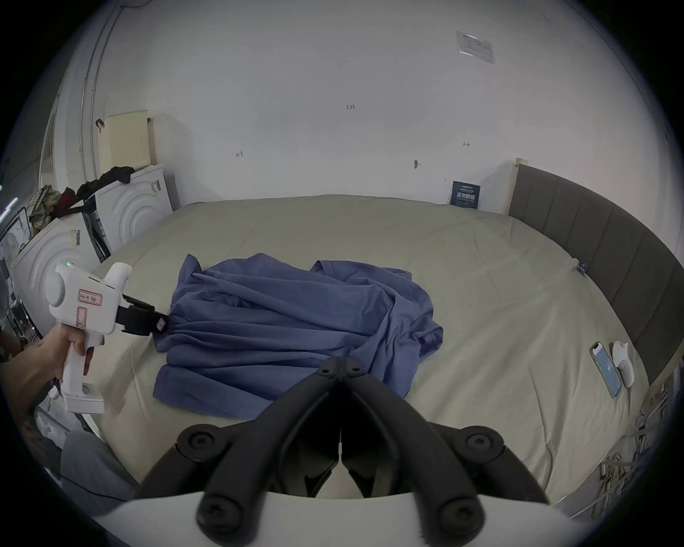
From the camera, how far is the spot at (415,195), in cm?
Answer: 99.8 cm
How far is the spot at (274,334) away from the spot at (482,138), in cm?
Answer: 125.9 cm
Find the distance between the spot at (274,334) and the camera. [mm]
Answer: 258 mm
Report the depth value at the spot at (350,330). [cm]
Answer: 28.4 cm
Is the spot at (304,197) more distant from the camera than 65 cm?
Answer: Yep
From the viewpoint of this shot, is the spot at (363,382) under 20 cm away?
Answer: Yep
